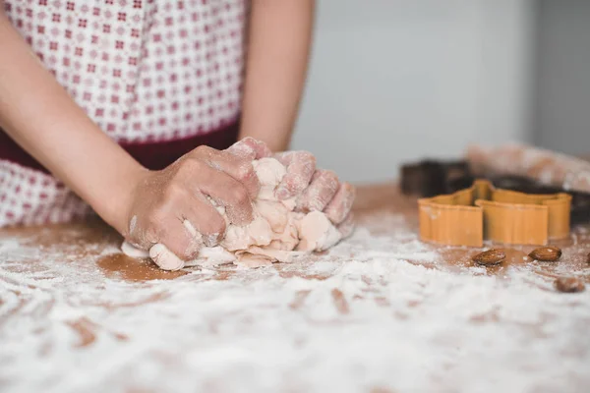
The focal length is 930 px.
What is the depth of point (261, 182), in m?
0.632
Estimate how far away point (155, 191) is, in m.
0.610
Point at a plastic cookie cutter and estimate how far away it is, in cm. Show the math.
Pixel: (493, 217)
Edges: (420, 217), (569, 217)
Size in pixels = 569 - 420 = 149 px
Actual size ≈ 10.5 cm
Distance from the camera = focal length × actual size / size in pixels = 930 × 10.5 / 149 = 65.5 cm
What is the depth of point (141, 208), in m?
0.614
